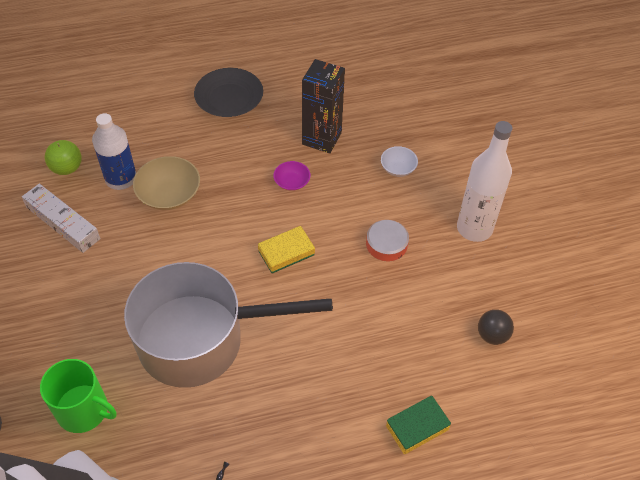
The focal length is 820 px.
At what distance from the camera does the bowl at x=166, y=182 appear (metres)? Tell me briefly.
Around 1.75 meters.
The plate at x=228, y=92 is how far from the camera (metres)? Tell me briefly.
That's 1.90 meters.
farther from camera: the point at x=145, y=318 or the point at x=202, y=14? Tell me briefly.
The farther one is the point at x=202, y=14.
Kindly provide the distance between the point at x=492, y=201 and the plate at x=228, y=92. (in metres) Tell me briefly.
They're about 0.70 meters apart.
